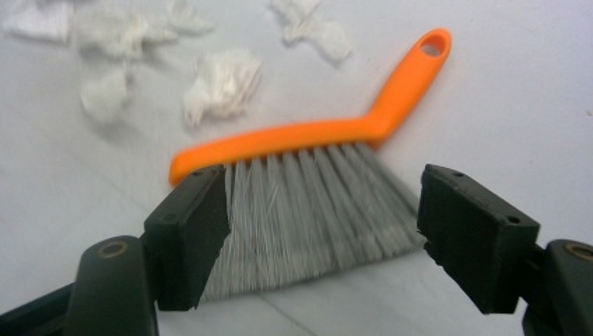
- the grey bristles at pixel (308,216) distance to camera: 148 millimetres.
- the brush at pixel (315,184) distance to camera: 154 millimetres.
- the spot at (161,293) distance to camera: 69 millimetres.
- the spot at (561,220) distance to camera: 165 millimetres.
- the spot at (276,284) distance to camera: 139 millimetres.
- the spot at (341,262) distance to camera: 139 millimetres.
